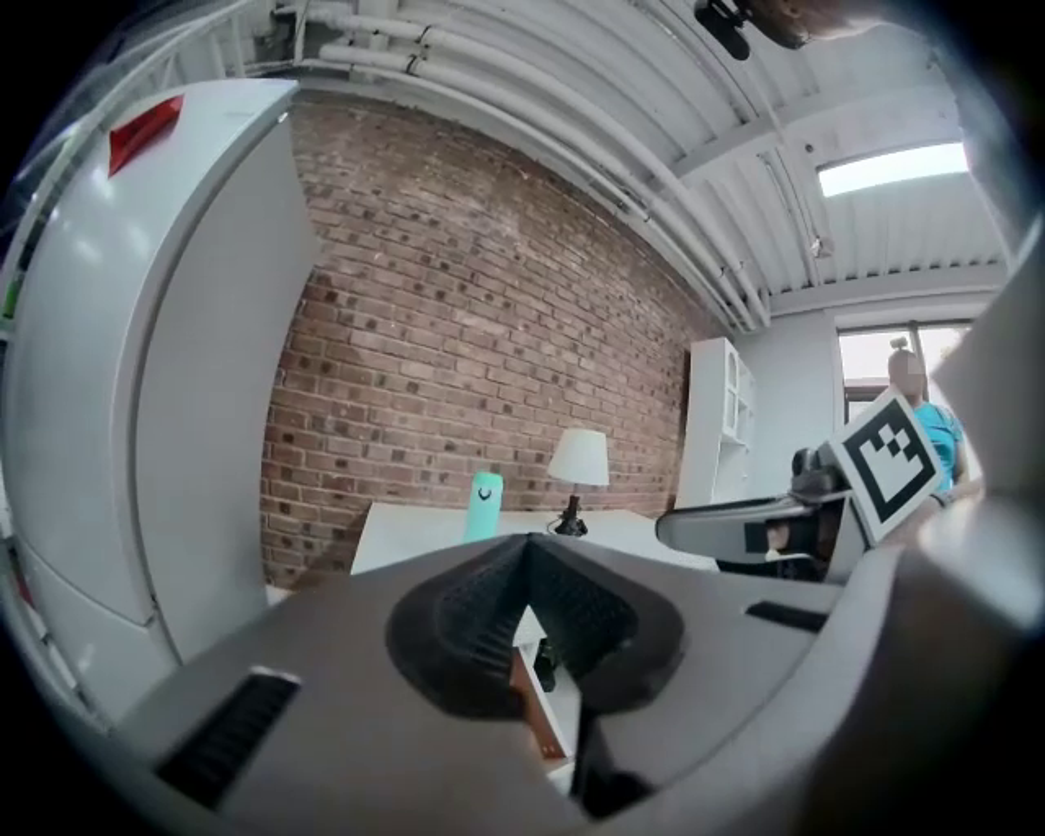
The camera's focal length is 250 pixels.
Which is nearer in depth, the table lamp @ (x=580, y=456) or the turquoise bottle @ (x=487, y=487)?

the turquoise bottle

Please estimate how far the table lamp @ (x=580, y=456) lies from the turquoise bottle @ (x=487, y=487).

39 centimeters

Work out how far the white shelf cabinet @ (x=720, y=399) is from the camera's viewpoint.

133 centimeters

